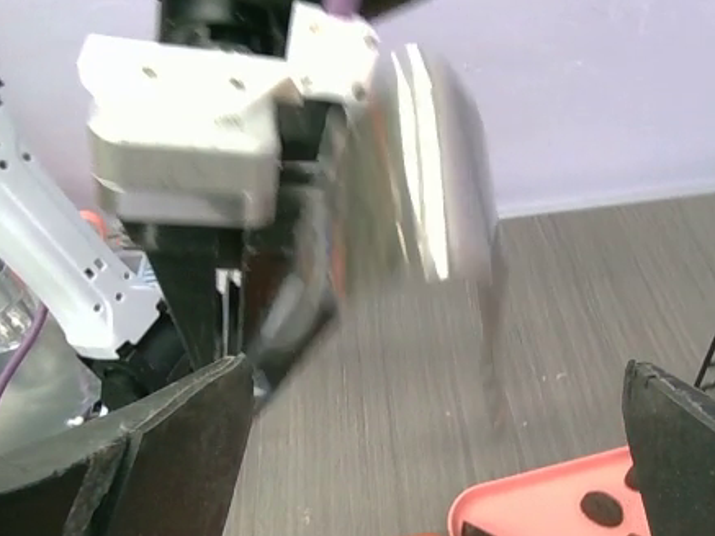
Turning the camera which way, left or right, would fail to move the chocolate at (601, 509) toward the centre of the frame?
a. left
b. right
a
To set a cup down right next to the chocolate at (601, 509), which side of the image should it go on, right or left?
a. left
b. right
b
